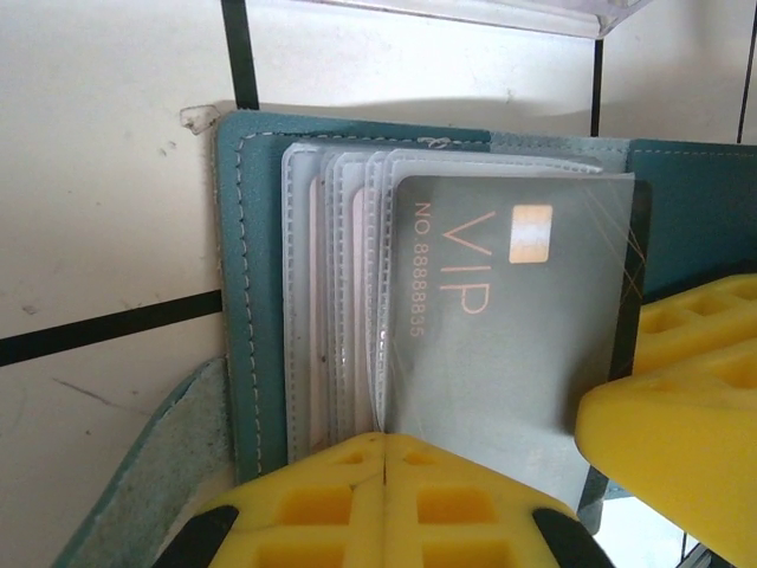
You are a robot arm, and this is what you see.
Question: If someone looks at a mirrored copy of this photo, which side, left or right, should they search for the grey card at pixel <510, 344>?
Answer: left

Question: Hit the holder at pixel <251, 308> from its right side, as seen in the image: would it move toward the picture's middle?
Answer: no

